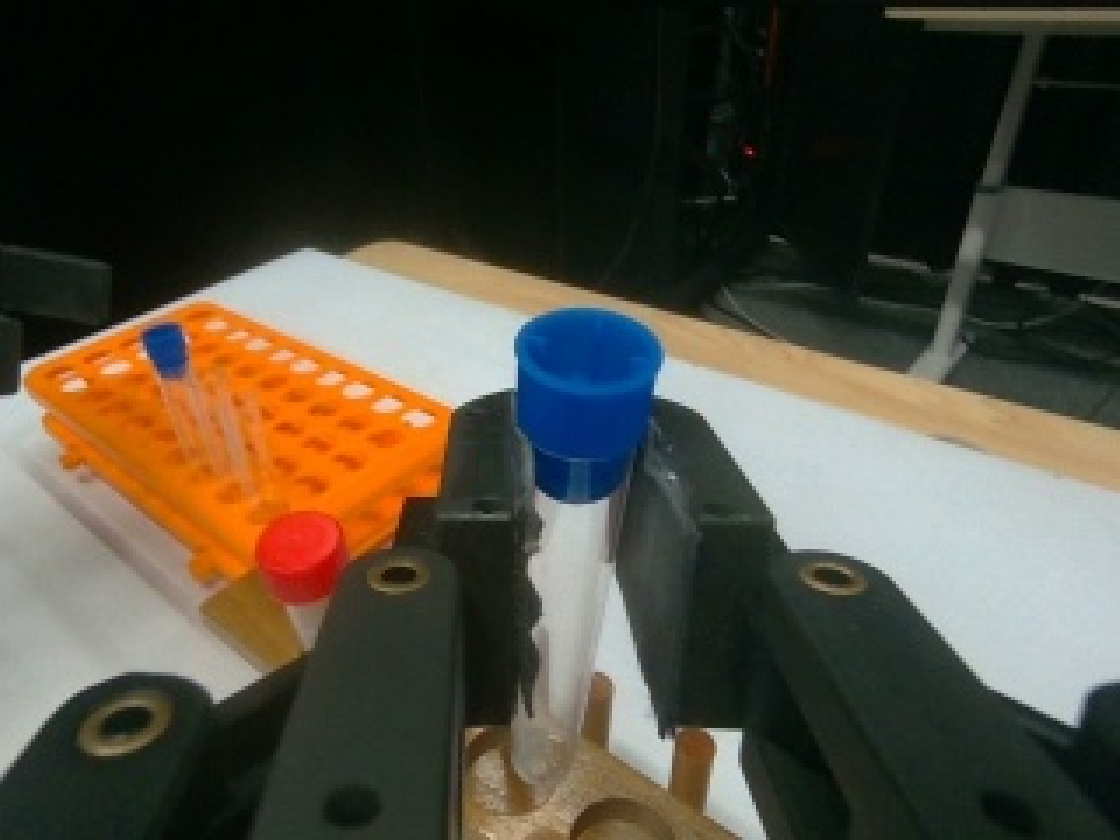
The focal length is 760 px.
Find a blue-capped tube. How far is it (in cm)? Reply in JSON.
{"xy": [586, 351], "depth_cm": 7.6}
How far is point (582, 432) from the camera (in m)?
0.073
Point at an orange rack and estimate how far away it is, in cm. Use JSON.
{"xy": [355, 428], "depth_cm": 37.8}
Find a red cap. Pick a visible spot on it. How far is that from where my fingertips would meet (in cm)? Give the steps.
Where the fingertips would meet: at (556, 463), depth ≈ 11.2 cm
Red cap: at (302, 547), depth ≈ 17.4 cm
Ahead = object depth - fingertip depth = 17.4 - 11.2 = 6.2 cm
Right of the fingertips ≈ -5.3 cm
Down from the fingertips ≈ 2.3 cm
Total distance = √(ahead² + right² + down²) = √(6.2² + (-5.3)² + 2.3²) = 8.5 cm
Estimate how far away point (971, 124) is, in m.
1.829
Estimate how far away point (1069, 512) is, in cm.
35.9
